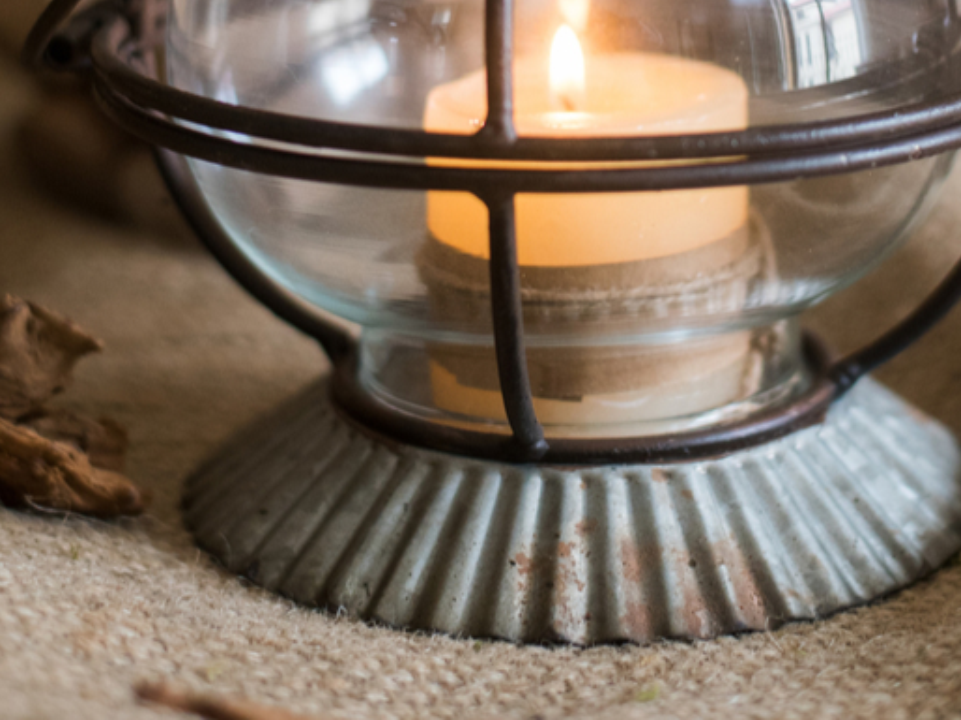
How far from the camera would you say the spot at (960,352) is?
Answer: roughly 0.548 meters
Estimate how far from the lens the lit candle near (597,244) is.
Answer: roughly 0.435 meters
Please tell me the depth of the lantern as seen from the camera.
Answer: roughly 0.438 meters
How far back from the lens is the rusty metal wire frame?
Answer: roughly 0.399 meters
